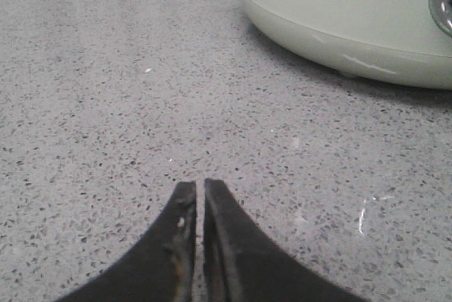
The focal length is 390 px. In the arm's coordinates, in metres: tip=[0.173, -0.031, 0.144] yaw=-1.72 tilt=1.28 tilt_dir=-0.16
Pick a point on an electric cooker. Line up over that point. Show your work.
Electric cooker: at (357, 13)
Where the gripper would land: (189, 298)
Offset right in the image ≈ 0.089 m
Offset up in the image ≈ 0.140 m
Image right, in the arm's axes = (cos(yaw), sin(yaw)) = (cos(-1.72), sin(-1.72)) = (-0.149, -0.989)
Image up, in the arm's axes = (-sin(yaw), cos(yaw)) = (0.989, -0.149)
Move = offset right × image right + offset up × image up = 0.089 × (-0.149, -0.989) + 0.140 × (0.989, -0.149) = (0.125, -0.109) m
New position = tip + move = (0.173, -0.031) + (0.125, -0.109) = (0.298, -0.140) m
Distance to move = √(0.125² + (-0.109)²) = 0.166 m
Lined up before moving (within 0.02 m)? 0.166 ≥ 0.02, so no
